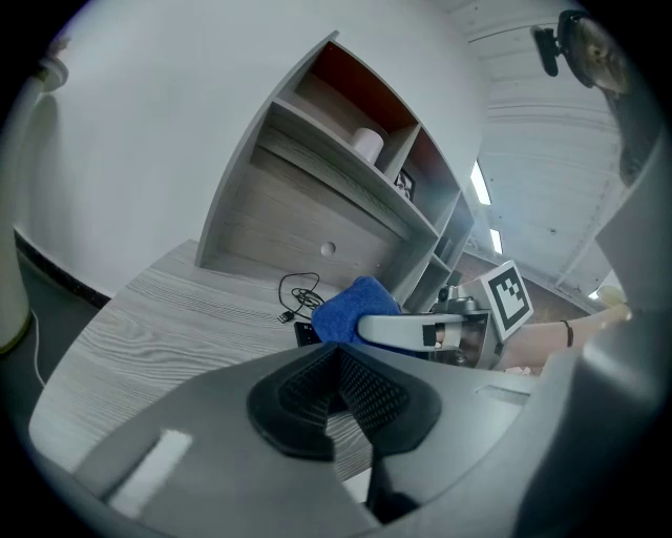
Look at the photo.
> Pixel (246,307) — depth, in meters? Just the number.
0.229
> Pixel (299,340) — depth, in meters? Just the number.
0.191
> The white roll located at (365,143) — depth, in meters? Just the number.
0.317
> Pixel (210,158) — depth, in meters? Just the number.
0.277
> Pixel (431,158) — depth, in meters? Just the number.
0.420
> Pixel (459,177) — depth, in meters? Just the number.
0.664
